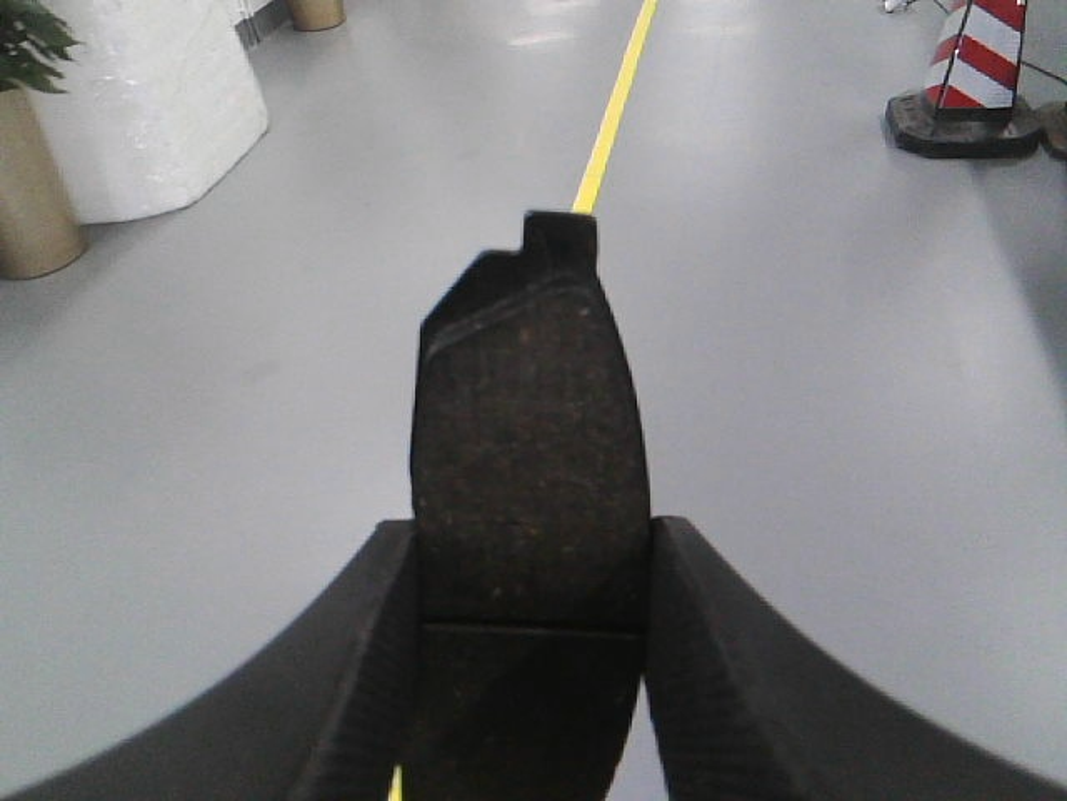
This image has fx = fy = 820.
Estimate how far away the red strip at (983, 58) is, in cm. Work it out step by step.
Physical size ≈ 18.6 cm
Endpoints: (960, 45), (1018, 79)
Size in pixels = √((1018 − 960)² + (79 − 45)²) = 67 px
Distance = focal length × physical size ÷ size in pixels = 820 × 18.6 ÷ 67 = 227.6 cm
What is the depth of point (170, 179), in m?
2.459
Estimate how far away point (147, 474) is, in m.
1.632
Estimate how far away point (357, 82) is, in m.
3.277
